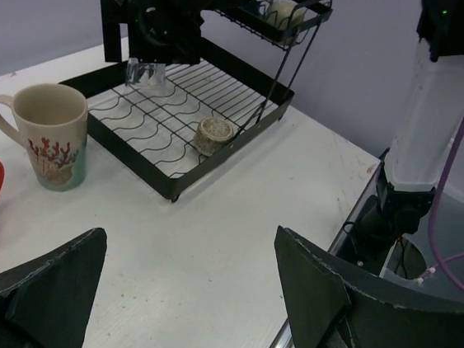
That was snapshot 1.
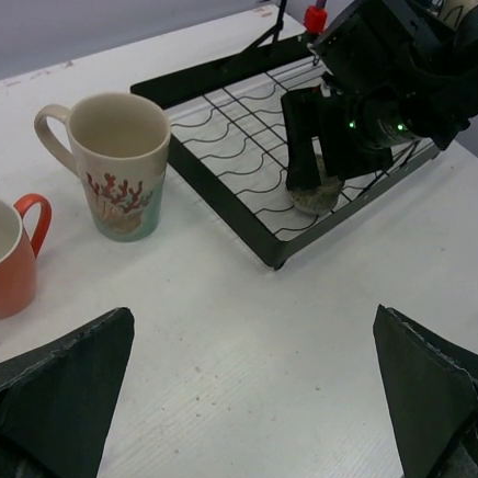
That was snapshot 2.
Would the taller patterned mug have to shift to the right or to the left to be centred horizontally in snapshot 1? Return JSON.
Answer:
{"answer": "right"}
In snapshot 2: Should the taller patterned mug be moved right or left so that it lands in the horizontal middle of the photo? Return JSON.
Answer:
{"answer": "right"}
